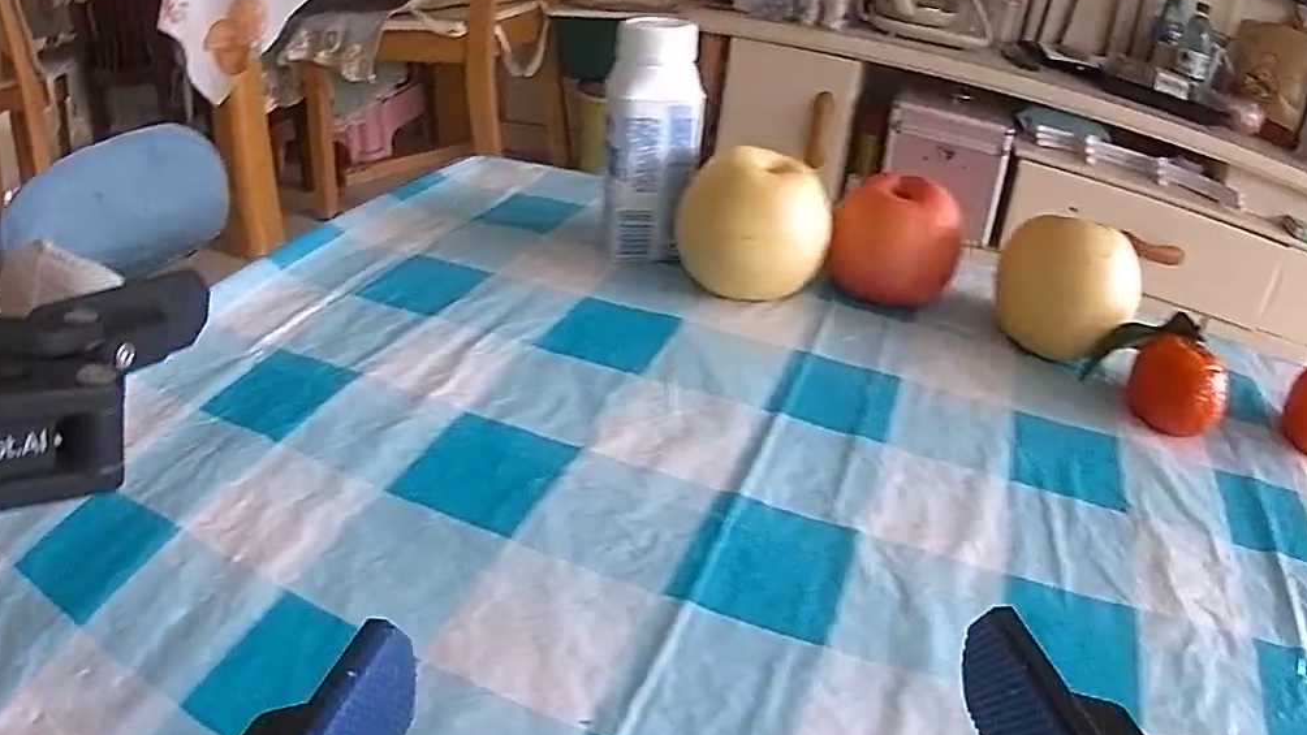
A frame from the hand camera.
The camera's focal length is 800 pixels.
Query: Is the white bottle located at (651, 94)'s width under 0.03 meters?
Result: no
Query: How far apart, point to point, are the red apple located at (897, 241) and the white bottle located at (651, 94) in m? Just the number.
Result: 0.149
